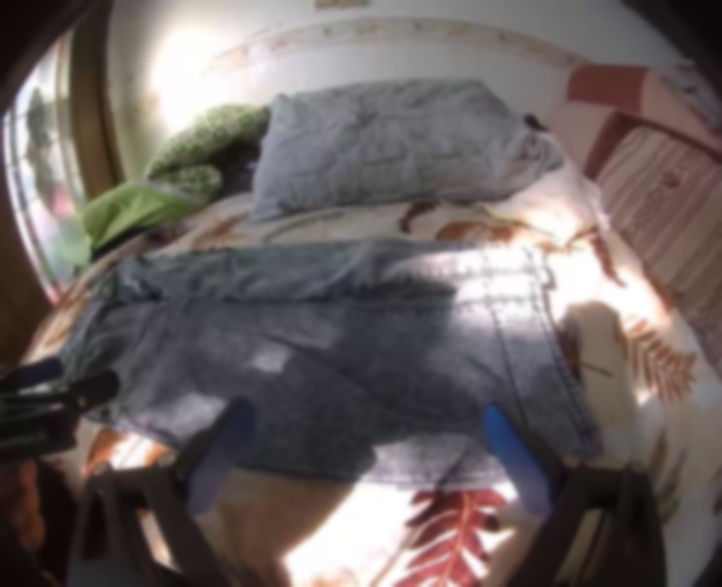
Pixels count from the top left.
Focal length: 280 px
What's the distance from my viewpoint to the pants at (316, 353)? Close to 223 millimeters.
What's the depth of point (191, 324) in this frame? Close to 251 millimeters.
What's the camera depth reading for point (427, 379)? I'd estimate 197 millimeters.
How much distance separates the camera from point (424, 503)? I'd estimate 133 millimeters.
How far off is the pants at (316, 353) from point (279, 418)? It's about 65 millimeters.
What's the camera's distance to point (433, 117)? 435 millimeters from the camera.
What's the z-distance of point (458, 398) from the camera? Somewhere near 179 millimeters.
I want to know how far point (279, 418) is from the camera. It's 177 millimeters away.
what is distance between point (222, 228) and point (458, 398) Just about 532 millimeters.
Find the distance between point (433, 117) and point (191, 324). Around 547 millimeters, point to point.
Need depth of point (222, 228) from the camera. It's roughly 493 millimeters from the lens.
